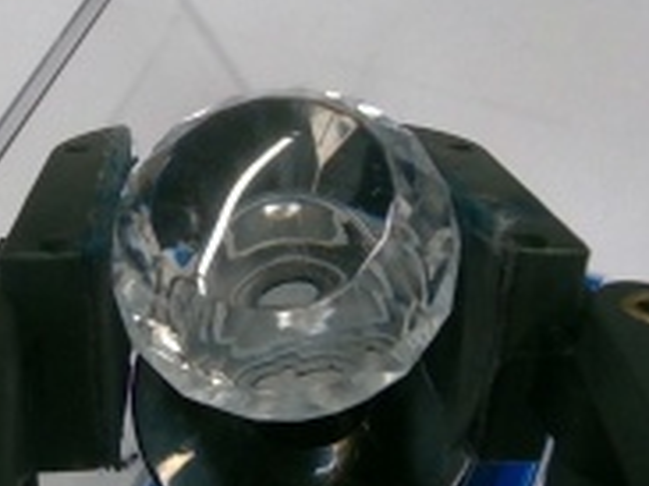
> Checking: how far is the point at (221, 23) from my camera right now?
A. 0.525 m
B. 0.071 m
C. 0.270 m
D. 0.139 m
C
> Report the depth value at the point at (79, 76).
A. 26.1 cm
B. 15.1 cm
A
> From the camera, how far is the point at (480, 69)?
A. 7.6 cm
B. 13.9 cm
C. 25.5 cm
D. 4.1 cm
C
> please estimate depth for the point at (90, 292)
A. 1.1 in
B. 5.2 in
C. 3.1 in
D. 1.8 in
C
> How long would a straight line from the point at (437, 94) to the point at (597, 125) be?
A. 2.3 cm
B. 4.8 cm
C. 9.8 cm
B
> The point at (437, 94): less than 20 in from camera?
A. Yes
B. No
A
